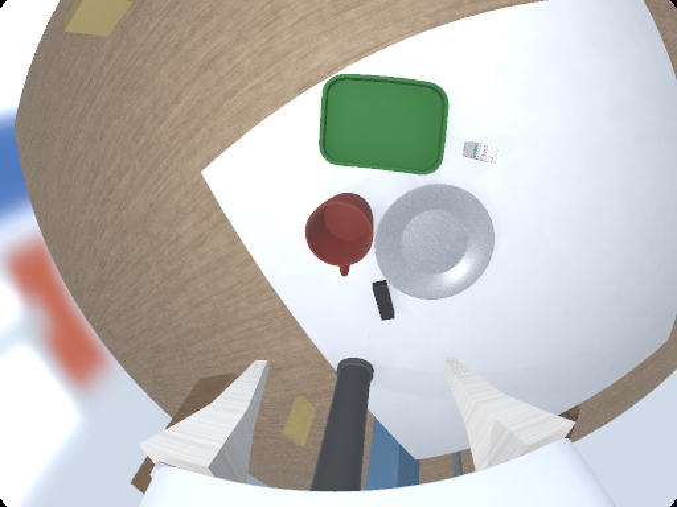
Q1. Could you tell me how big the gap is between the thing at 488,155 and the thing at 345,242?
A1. 17.2 cm

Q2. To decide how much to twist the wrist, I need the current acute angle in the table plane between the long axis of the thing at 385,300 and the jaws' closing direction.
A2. 71°

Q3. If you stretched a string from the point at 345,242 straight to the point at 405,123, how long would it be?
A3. 22.1 cm

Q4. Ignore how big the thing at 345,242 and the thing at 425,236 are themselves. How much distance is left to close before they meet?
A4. 0.8 cm

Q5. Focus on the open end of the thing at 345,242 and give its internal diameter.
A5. 8.8 cm

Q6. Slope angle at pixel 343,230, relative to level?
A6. 1°

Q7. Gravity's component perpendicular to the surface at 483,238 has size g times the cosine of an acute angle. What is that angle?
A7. 20°

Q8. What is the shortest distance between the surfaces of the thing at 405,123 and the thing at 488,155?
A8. 3.6 cm

